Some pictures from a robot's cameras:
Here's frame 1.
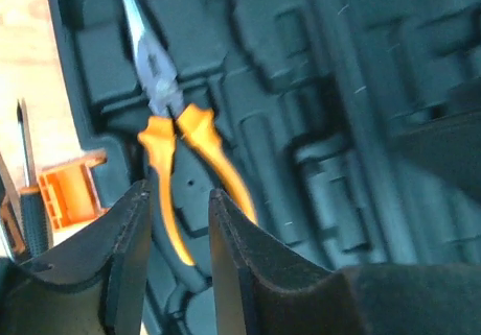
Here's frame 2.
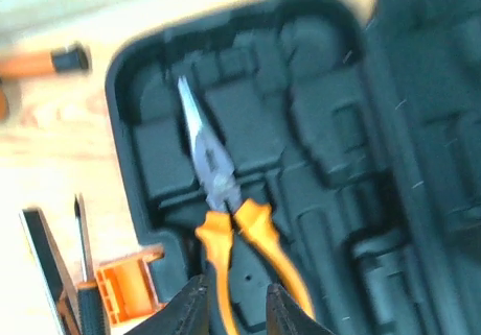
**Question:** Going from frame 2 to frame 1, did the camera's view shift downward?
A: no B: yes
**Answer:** B

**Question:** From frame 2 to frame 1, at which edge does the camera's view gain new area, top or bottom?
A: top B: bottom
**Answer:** B

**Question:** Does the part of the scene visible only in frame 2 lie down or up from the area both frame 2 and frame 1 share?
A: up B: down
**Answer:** A

